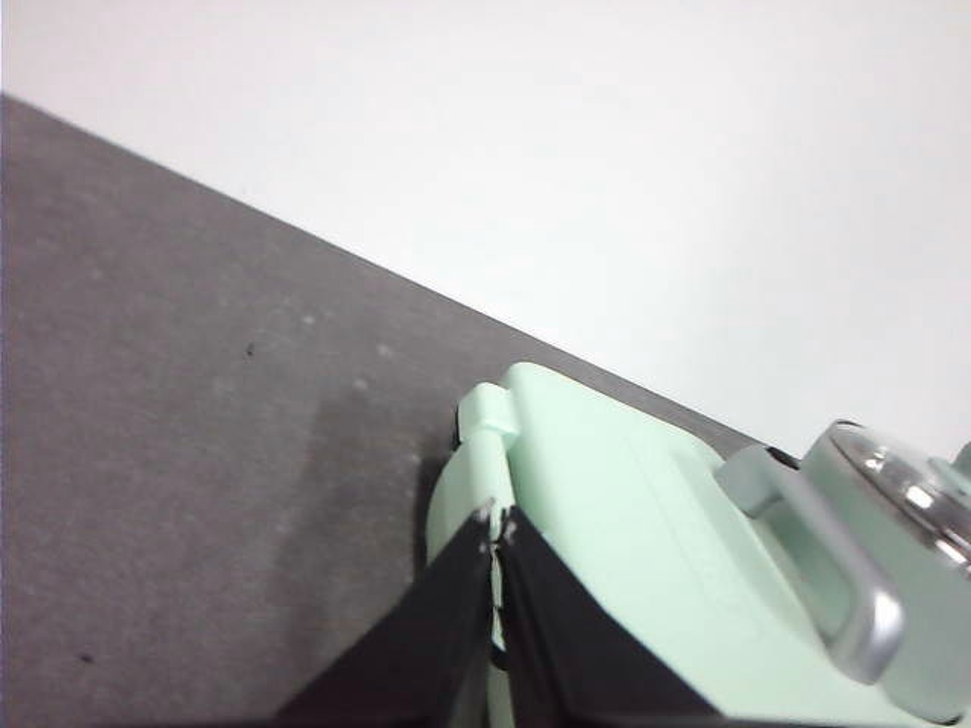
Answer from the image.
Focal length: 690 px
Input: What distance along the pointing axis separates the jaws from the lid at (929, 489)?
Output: 24.0 centimetres.
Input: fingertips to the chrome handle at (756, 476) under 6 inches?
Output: Nope.
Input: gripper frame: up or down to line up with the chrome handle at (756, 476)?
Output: Down.
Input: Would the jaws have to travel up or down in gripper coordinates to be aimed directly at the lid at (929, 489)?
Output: Down.
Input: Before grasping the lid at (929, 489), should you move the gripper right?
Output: Yep.
